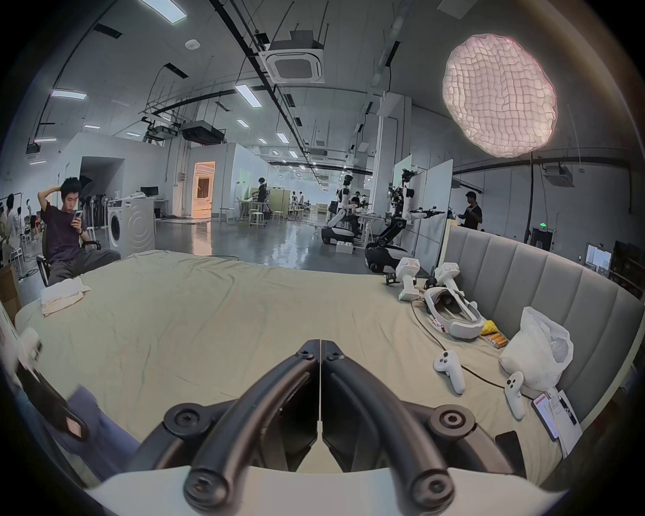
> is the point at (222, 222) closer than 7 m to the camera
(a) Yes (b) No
(a) Yes
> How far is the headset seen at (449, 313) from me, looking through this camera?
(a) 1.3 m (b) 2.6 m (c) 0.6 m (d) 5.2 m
(c) 0.6 m
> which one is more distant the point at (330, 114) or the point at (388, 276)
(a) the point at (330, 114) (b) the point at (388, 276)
(a) the point at (330, 114)
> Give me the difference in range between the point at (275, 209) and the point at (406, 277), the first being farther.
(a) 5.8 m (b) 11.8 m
(a) 5.8 m
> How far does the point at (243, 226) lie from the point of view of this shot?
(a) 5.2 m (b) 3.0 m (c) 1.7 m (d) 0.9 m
(a) 5.2 m
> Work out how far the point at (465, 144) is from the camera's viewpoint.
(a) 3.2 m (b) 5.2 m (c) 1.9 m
(b) 5.2 m
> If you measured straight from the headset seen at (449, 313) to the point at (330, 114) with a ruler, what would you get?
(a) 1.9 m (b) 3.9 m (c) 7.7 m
(c) 7.7 m
